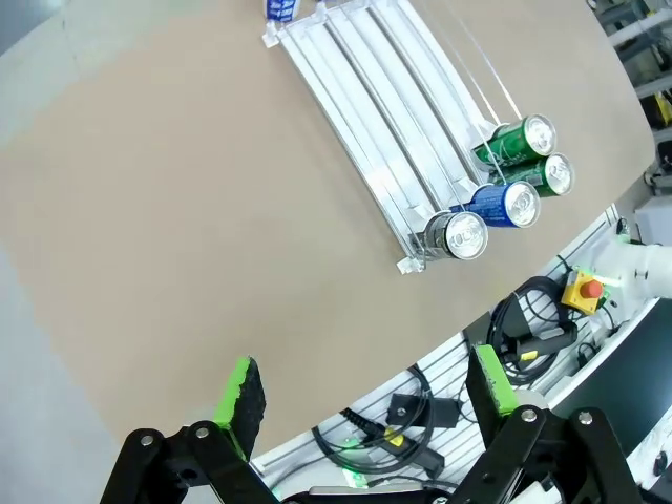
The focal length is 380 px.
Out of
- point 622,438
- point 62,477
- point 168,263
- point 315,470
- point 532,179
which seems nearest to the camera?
point 532,179

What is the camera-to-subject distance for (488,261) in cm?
53.6

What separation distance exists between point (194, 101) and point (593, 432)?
1.696 feet

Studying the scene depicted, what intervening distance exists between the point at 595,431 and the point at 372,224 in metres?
0.43

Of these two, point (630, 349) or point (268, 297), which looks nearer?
point (268, 297)

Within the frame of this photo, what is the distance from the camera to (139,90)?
0.43m

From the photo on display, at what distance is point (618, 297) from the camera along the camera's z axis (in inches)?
26.92

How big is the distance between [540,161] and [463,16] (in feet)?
1.00

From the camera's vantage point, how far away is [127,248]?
44.5cm

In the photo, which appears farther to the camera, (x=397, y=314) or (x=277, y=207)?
(x=397, y=314)

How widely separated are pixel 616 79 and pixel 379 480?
961 millimetres

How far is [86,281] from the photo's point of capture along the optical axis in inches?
17.19

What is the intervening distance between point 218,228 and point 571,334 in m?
0.71

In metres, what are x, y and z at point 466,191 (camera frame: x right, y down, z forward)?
(0.171, -0.085, 0.471)

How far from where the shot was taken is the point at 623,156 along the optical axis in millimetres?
594

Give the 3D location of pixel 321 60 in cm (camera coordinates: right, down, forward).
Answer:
(-1.8, -26.7, 47.1)

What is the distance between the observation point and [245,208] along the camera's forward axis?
471mm

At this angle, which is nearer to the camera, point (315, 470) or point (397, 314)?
point (397, 314)

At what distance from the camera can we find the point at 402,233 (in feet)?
1.65

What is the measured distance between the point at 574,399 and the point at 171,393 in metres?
0.80

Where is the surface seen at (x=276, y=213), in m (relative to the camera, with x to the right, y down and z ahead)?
(-0.074, -0.055, 0.478)

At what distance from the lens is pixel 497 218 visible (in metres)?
0.41

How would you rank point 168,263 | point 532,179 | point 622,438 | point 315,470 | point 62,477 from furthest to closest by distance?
point 62,477
point 622,438
point 315,470
point 168,263
point 532,179
